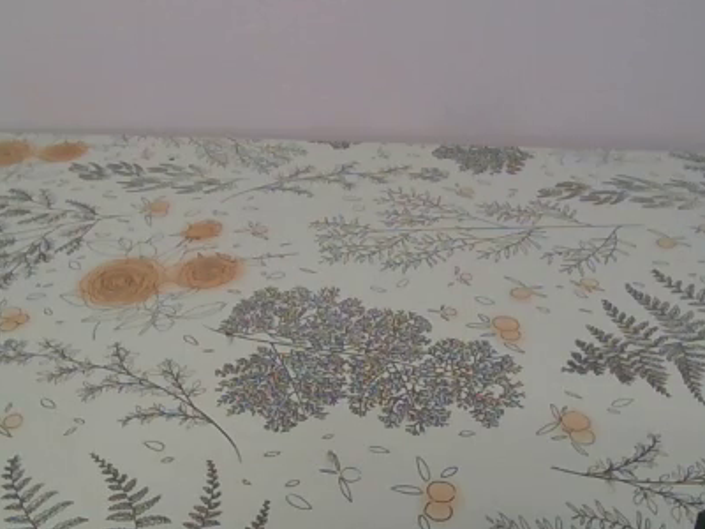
The picture puts point [83, 210] at a depth of 41 centimeters.
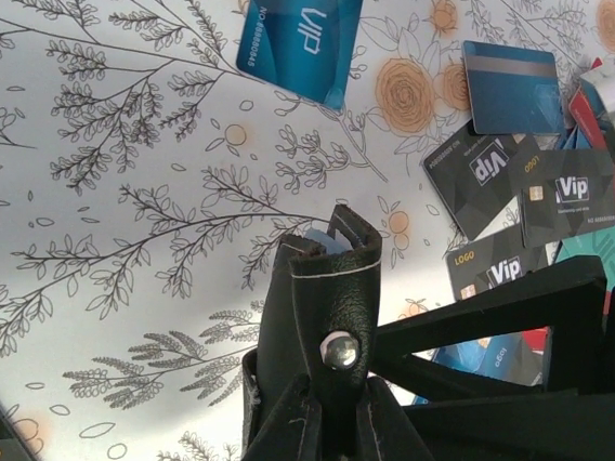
The picture puts point [293, 84] at a depth of 21 centimeters.
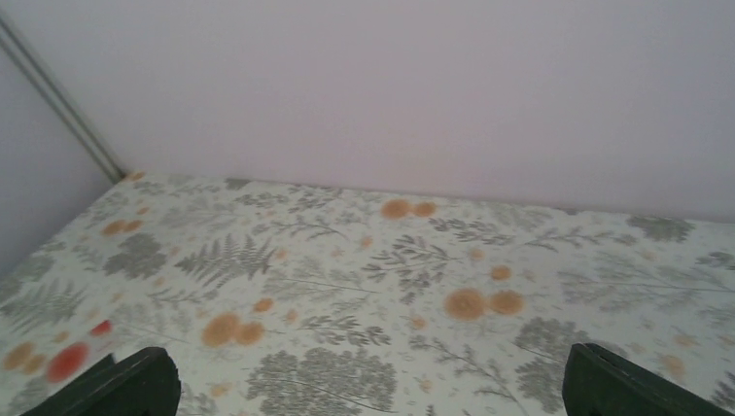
The picture puts point [569, 232] at a depth of 46 centimeters.
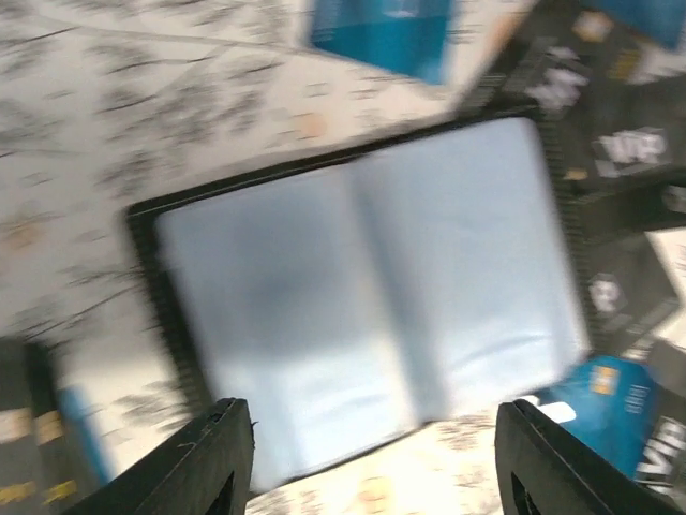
The picture puts point [279, 409] at a depth of 15 centimeters.
